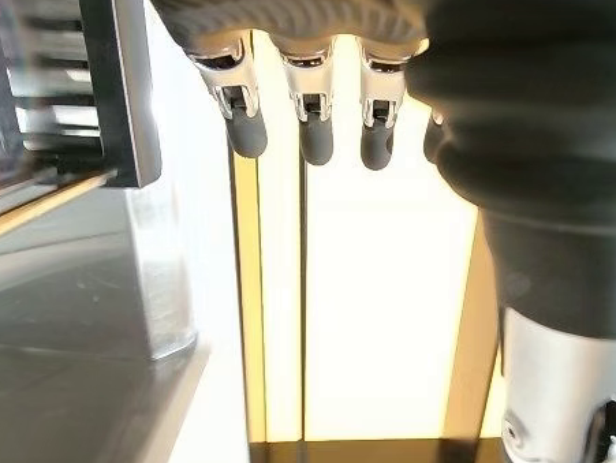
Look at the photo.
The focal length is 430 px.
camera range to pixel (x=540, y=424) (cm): 6.8
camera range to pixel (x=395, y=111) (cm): 16.2
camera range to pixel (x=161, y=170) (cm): 29.5
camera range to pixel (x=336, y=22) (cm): 8.4
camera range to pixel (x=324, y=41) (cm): 13.1
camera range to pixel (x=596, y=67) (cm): 4.4
